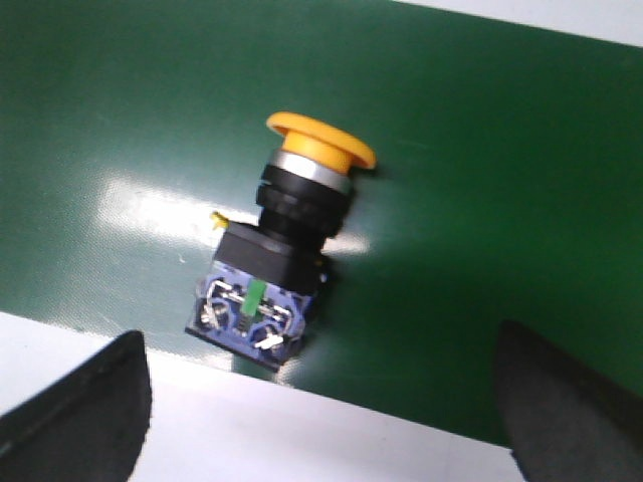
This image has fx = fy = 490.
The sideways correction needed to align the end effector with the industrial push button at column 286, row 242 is 13 mm to the left.
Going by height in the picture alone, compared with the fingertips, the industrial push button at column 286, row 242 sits higher.
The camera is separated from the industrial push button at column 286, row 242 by 159 mm.
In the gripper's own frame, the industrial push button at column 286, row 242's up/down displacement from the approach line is 11 mm up.
